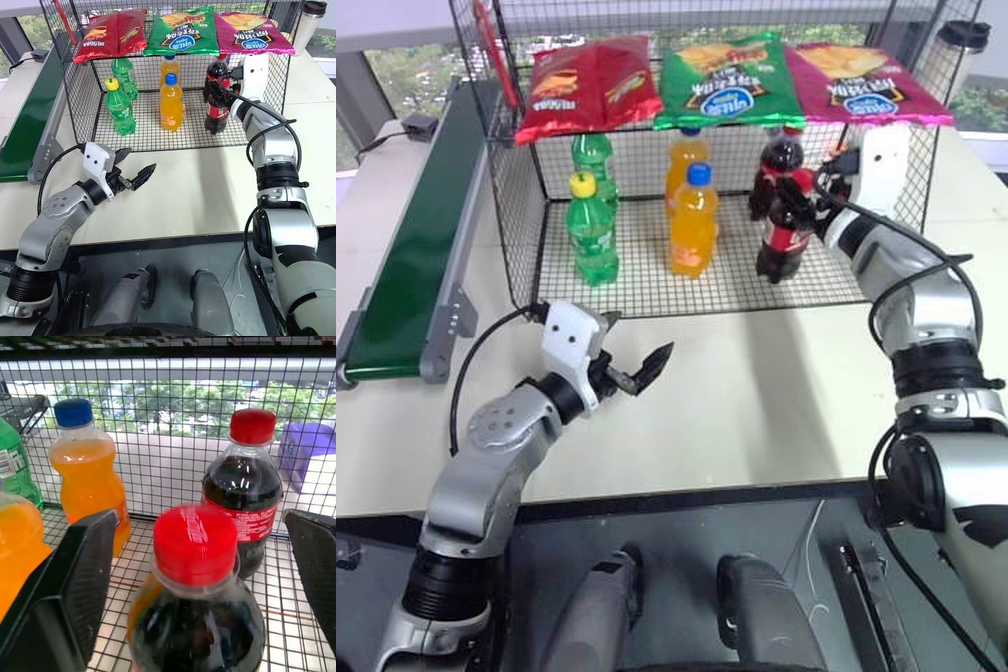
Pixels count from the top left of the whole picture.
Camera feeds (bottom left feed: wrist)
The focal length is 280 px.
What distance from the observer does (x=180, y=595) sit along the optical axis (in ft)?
0.30

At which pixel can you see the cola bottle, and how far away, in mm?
(197,610), 93 mm

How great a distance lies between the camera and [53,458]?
0.23 m

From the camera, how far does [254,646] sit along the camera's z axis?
0.10 meters

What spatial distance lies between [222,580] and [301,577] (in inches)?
1.01

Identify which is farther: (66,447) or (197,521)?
(66,447)

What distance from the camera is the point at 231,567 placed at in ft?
0.31

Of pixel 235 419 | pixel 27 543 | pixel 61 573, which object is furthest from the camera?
pixel 235 419

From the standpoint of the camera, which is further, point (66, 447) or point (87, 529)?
point (66, 447)

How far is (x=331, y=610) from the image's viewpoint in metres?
0.07

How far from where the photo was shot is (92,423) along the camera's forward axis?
243mm

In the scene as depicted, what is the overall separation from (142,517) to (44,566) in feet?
0.91

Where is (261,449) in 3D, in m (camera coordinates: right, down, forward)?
(0.072, -0.042, 0.215)

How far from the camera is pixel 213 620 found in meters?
0.09

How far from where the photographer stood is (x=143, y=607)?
0.343 feet

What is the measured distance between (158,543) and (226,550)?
0.02m

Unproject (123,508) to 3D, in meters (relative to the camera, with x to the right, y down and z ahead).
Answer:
(-0.048, 0.005, 0.300)

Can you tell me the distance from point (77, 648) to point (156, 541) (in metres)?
0.04
